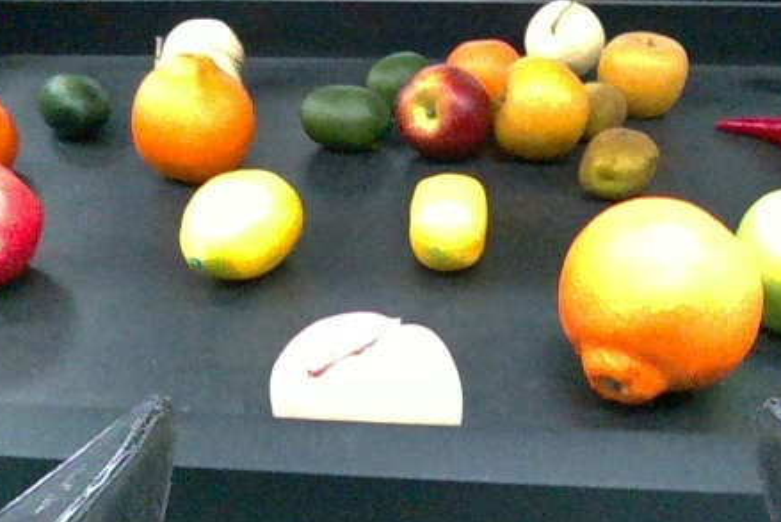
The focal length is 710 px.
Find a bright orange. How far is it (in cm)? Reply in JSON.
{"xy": [659, 284], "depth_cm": 31.4}
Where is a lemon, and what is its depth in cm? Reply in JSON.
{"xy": [244, 221], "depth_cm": 44.0}
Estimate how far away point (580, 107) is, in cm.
60.7
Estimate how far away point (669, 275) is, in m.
0.314
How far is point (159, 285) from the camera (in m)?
0.455
